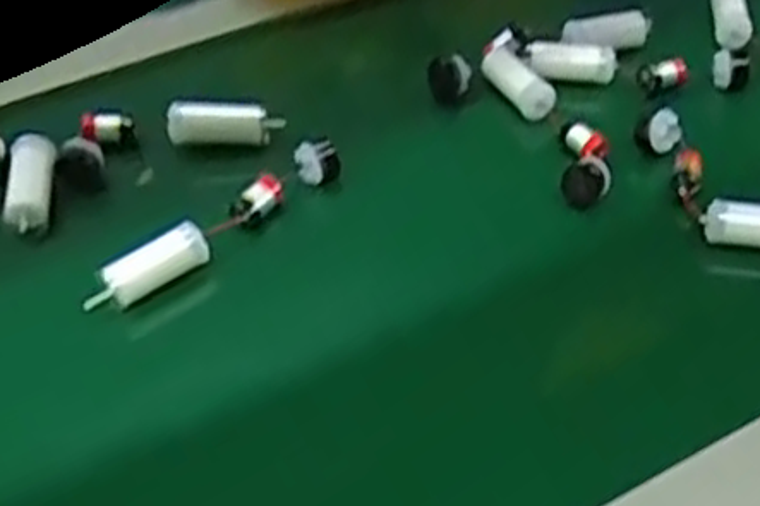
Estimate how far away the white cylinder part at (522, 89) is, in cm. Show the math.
Edges: (488, 52), (548, 115)
Actual size: about 5.0 cm
Size in pixels = sqrt((548 - 488)^2 + (115 - 52)^2) = 87 px
Focal length: about 1080 px
Distance from the camera = focal length * actual size / size in pixels = 1080 * 5.0 / 87 = 62.1 cm
